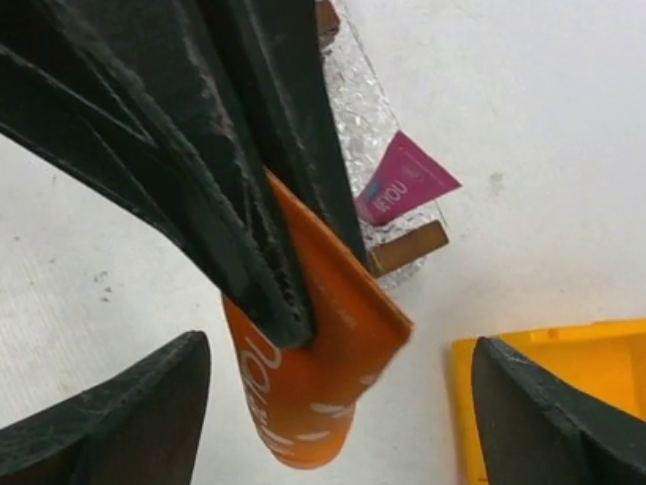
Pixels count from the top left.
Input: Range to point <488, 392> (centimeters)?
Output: 12.7 cm.
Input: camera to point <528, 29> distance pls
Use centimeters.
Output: 55.5 cm.
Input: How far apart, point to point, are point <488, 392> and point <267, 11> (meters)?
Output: 0.090 m.
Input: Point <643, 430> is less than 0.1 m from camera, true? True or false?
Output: True.
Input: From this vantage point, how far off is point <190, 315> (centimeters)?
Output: 46.4 cm.
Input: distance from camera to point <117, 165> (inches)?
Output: 3.9 in.
